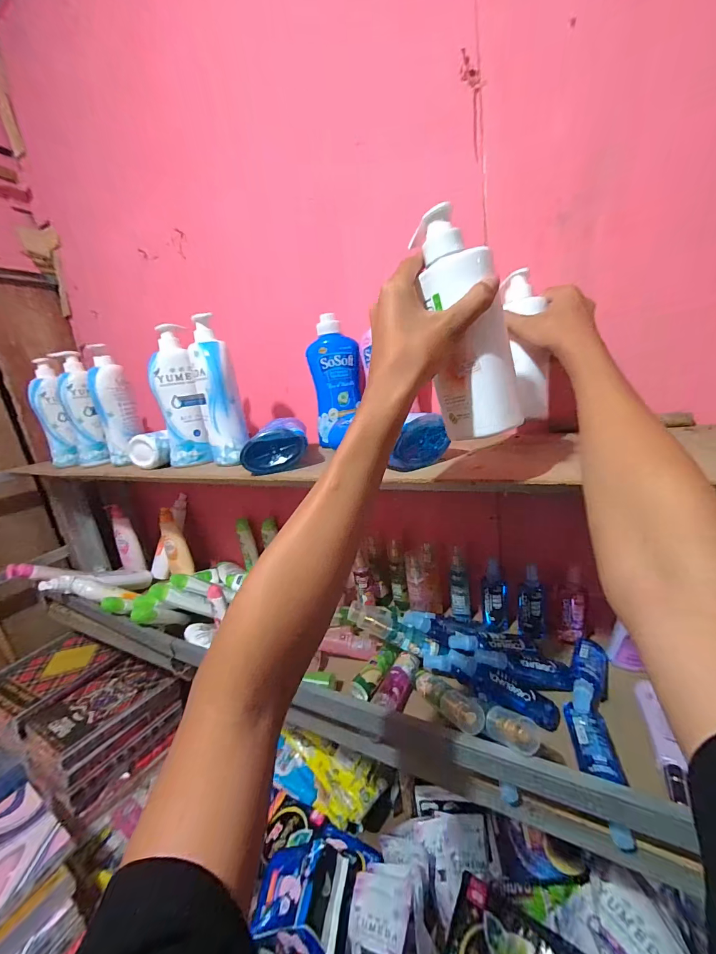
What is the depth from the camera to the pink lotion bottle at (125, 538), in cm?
105.4
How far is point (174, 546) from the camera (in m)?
0.931
